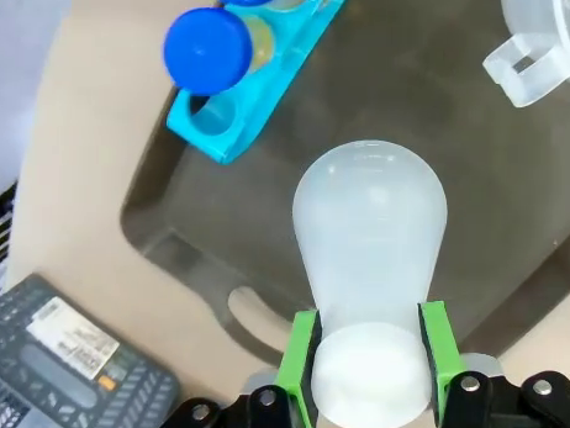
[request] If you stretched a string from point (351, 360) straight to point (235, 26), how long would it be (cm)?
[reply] Approximately 12.1 cm.
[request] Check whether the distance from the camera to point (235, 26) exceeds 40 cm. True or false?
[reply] false
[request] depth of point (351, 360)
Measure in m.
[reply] It's 0.121 m away.
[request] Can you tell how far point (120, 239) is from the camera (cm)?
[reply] It's roughly 36.8 cm from the lens.
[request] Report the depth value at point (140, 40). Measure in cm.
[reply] Close to 28.6 cm.
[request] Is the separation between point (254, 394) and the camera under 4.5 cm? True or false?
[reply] false
